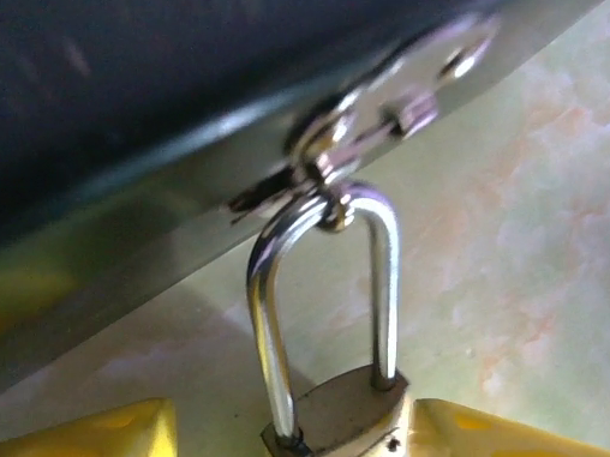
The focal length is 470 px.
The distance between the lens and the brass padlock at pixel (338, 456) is 8.2 centimeters.
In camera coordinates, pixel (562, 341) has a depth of 13.8 centimeters.
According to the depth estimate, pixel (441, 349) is 12.4 centimeters from the camera.
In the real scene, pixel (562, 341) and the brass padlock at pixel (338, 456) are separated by 8.9 centimeters, point to point.
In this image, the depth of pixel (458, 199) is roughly 13.9 centimeters.
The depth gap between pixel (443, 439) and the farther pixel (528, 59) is 9.0 centimeters.
